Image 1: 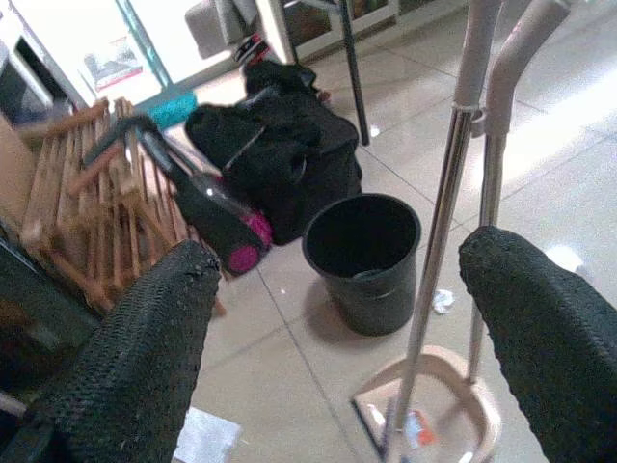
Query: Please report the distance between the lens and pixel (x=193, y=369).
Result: 3.3 inches.
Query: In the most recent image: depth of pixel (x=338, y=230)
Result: Roughly 38.1 inches.
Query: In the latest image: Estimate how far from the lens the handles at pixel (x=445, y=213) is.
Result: 15.0 inches, roughly.
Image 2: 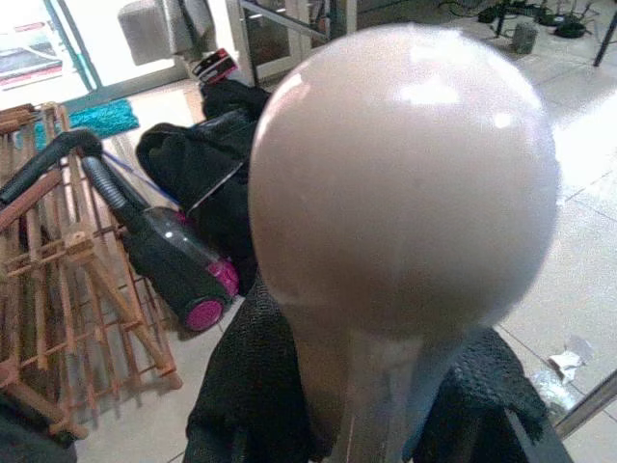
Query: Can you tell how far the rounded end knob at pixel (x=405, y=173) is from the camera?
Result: About 1.7 inches from the camera.
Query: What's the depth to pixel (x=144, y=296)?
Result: Roughly 37.4 inches.
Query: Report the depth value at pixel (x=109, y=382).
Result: Depth: 34.6 inches.
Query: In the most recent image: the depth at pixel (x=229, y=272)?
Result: About 37.4 inches.
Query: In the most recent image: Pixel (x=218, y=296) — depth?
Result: 37.0 inches, roughly.
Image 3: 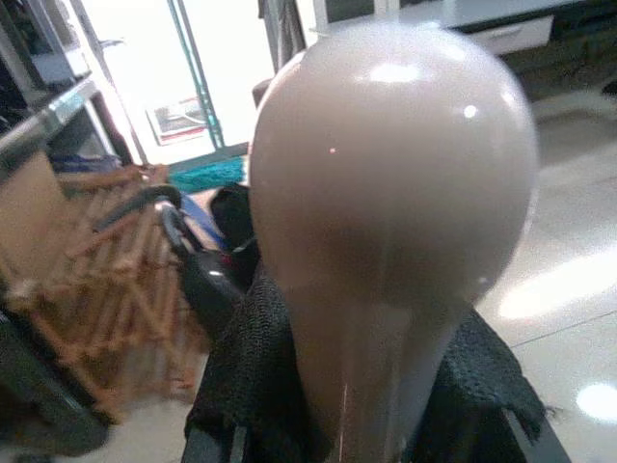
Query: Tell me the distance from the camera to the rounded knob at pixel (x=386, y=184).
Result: Close to 1.7 inches.
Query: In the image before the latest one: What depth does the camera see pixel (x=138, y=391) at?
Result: It's roughly 34.2 inches from the lens.
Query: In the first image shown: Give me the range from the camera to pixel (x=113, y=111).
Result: I'd estimate 44.3 inches.
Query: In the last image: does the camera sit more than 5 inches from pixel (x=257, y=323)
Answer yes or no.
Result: No.
